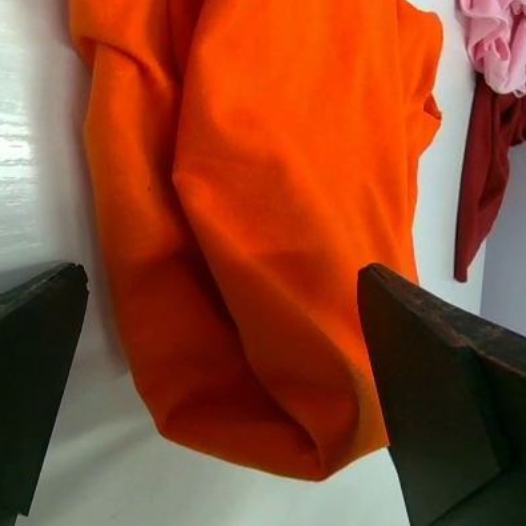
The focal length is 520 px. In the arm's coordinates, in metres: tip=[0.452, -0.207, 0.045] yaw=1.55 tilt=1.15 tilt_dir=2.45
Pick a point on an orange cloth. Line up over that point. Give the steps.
Orange cloth: at (264, 116)
Where the gripper would land: (213, 270)
Offset right in the image: about 0.015 m
Offset up in the image: about 0.043 m
Image right, in the arm's axes = (cos(yaw), sin(yaw)) = (cos(1.55), sin(1.55)) = (0.021, 1.000)
Image up, in the arm's axes = (-sin(yaw), cos(yaw)) = (-1.000, 0.021)
Move = offset right * image right + offset up * image up = 0.015 * (0.021, 1.000) + 0.043 * (-1.000, 0.021) = (-0.043, 0.016) m
New position = tip + move = (0.452, -0.207) + (-0.043, 0.016) = (0.409, -0.191) m
Distance to move = sqrt((-0.043)^2 + 0.016^2) = 0.046 m
Lined up already (within 0.02 m)? 0.046 >= 0.02, so no
